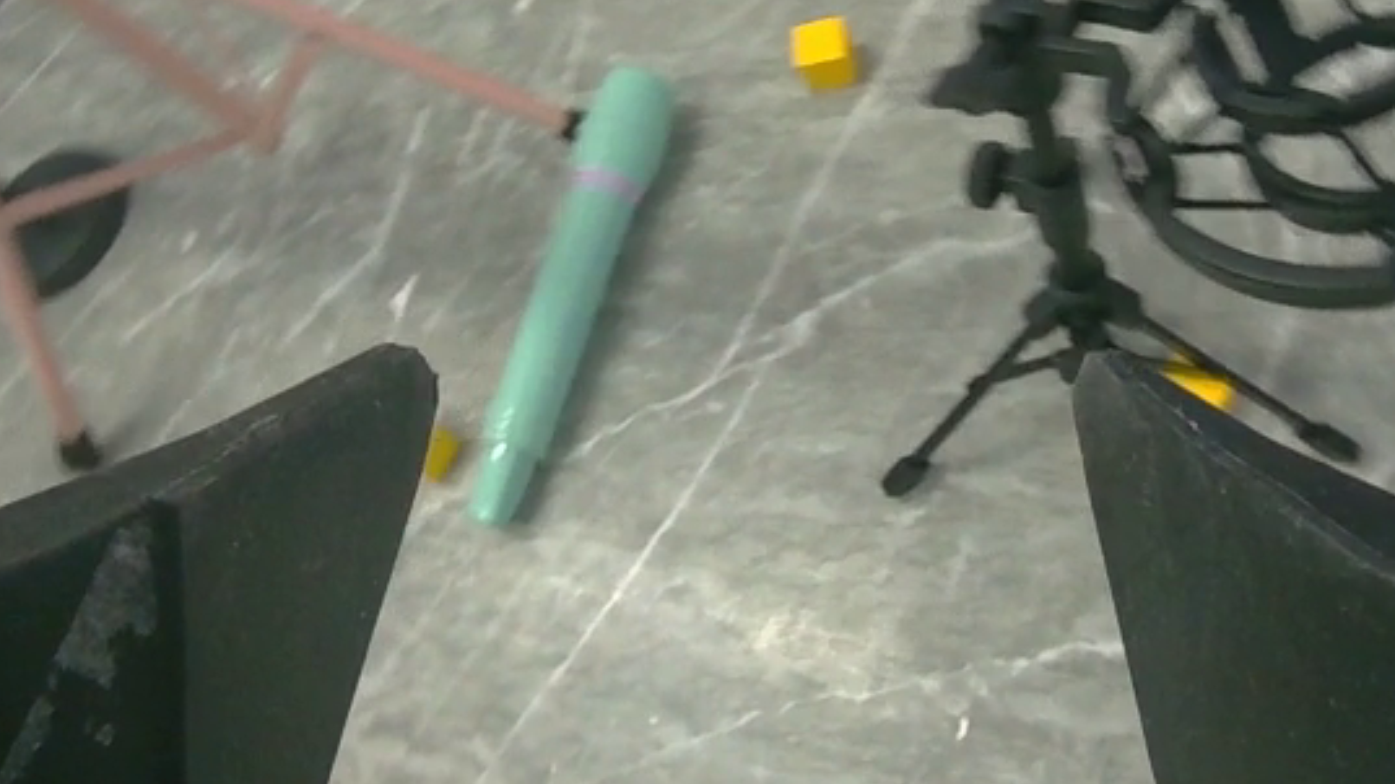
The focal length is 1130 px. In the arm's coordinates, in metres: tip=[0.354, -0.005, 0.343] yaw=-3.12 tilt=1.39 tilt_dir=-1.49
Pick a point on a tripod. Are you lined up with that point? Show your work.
Tripod: at (1009, 79)
Spot straight below the gripper: (1055, 687)
Offset right in the image ≈ 0.030 m (as if seen from straight overhead; perspective puts the point's pixel left of the landing spot)
Offset up in the image ≈ 0.106 m
Image right, in the arm's axes = (cos(yaw), sin(yaw)) = (cos(-3.12), sin(-3.12)) = (-1.000, -0.022)
Image up, in the arm's axes = (-sin(yaw), cos(yaw)) = (0.022, -1.000)
Move = offset right × image right + offset up × image up = 0.030 × (-1.000, -0.022) + 0.106 × (0.022, -1.000) = (-0.028, -0.107) m
New position = tip + move = (0.354, -0.005) + (-0.028, -0.107) = (0.326, -0.112) m
Length of the move = √((-0.028)² + (-0.107)²) = 0.111 m
Lined up (within 0.02 m)? 0.111 ≥ 0.02, so no
